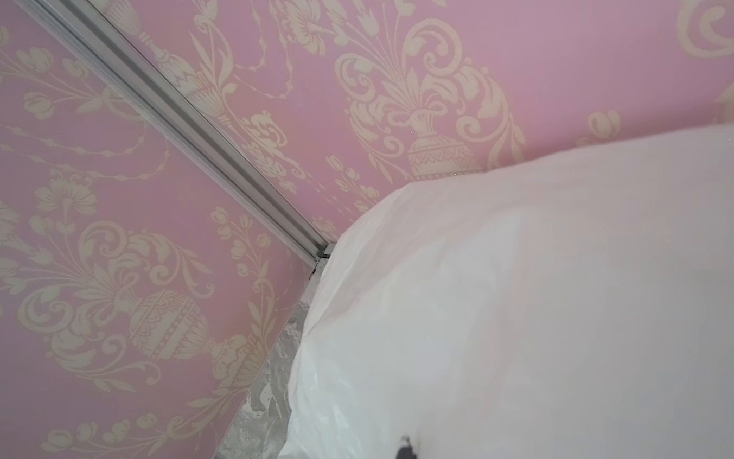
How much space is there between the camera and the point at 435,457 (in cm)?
17.1

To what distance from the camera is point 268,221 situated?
1.993 ft

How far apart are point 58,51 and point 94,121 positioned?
0.067 m

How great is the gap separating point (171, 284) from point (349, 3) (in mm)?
403

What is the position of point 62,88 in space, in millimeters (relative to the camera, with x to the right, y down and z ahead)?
(-317, -138, 448)

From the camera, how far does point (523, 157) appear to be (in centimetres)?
30.9

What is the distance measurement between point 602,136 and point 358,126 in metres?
0.225

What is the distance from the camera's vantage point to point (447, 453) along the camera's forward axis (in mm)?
168

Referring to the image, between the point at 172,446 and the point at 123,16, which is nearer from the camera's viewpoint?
the point at 123,16

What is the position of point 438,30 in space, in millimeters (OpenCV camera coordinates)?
(53, -132, 266)

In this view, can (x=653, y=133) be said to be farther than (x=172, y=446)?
No

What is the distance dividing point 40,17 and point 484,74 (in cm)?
45.2

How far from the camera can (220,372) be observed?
0.559 meters

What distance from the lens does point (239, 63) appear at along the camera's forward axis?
40.4 cm

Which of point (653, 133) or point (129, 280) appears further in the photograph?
point (129, 280)

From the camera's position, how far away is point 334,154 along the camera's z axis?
0.443 meters

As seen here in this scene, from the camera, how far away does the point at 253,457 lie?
0.439 meters
